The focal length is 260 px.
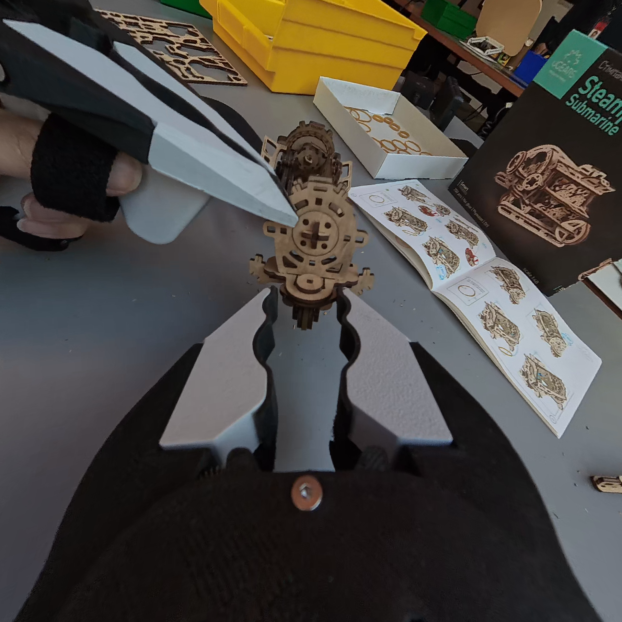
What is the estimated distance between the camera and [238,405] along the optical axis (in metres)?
0.071

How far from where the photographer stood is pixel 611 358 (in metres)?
0.287

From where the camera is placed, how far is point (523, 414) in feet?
0.688

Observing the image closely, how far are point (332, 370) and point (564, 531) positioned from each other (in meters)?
0.182

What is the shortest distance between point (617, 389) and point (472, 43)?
2.242 m

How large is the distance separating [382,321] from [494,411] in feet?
0.552

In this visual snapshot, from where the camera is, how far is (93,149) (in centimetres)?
9.4

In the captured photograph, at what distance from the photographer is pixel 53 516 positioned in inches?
4.28

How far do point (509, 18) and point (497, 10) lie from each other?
0.095 m

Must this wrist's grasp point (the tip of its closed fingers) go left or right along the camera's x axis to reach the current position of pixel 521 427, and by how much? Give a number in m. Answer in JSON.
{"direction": "right", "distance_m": 0.165}

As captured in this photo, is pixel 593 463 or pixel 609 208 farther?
pixel 609 208

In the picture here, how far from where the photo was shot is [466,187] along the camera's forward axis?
363 millimetres

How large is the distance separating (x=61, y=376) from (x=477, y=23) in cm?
255.7

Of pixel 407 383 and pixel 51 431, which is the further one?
pixel 51 431

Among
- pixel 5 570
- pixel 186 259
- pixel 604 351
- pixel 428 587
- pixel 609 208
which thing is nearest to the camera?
pixel 428 587

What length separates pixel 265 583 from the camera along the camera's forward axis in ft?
0.131

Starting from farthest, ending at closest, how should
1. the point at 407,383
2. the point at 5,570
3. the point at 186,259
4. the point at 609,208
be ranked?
the point at 609,208
the point at 186,259
the point at 5,570
the point at 407,383

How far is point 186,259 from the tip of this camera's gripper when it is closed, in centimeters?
10.1

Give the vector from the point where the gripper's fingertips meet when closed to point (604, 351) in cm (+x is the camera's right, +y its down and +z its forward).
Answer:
(32.7, 5.9, 13.7)

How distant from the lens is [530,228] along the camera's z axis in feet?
1.004

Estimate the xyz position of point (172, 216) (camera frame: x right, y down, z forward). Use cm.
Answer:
(-6.4, -4.3, 12.0)

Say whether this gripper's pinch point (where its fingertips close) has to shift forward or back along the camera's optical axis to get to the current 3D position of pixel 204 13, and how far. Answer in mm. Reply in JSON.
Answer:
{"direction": "forward", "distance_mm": 314}

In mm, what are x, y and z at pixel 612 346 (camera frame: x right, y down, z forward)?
(345, 41, 299)

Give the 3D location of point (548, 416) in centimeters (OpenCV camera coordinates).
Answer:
(19.5, 8.7, 21.4)

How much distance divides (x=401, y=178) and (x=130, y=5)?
497mm

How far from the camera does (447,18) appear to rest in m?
1.559

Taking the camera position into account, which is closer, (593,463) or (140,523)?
(140,523)
